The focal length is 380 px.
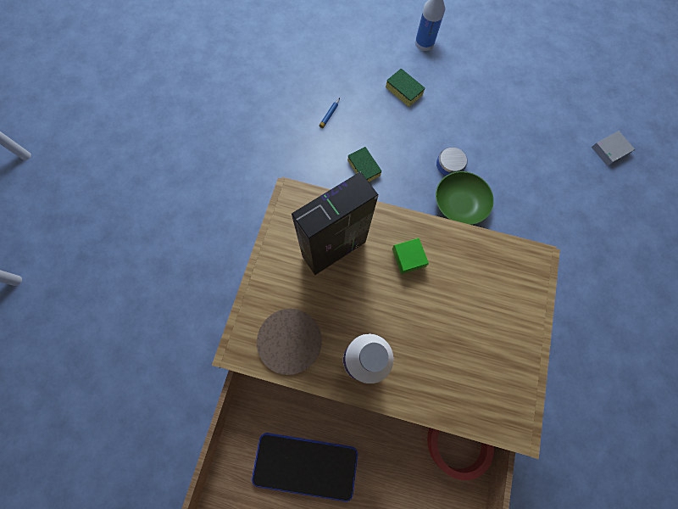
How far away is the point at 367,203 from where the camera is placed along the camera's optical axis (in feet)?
1.447

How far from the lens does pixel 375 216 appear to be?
61.9 cm

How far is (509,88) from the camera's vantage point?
1219 millimetres

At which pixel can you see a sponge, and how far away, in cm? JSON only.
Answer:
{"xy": [364, 164], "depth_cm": 109.6}

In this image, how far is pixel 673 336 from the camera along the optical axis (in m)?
0.999

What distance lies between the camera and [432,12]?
1126 millimetres

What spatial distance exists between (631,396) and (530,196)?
1.893 ft

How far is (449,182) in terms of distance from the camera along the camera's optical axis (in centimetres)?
109.6

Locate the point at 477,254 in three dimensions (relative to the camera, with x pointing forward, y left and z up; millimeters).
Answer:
(604, -221, 1)

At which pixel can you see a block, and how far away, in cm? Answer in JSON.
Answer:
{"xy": [410, 255], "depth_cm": 57.8}

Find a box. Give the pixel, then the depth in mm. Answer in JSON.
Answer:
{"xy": [335, 222], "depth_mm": 431}

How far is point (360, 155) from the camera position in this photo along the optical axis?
110.4 cm

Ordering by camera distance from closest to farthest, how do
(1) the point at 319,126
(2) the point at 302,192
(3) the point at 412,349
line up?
1. (3) the point at 412,349
2. (2) the point at 302,192
3. (1) the point at 319,126

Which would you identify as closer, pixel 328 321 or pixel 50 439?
pixel 328 321

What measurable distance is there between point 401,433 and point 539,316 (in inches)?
11.06

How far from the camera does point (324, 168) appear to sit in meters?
1.122

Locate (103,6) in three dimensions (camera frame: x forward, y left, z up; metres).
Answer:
(1.283, 0.797, 0.840)

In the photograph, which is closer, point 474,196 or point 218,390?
point 218,390

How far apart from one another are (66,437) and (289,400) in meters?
0.668

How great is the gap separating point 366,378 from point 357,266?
0.674ft
